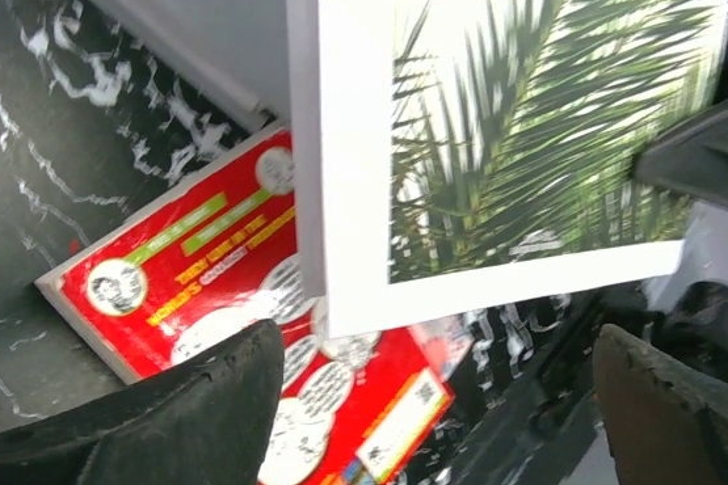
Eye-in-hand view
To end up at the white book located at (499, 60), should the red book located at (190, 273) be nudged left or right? right
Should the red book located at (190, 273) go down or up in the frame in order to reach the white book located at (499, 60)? up
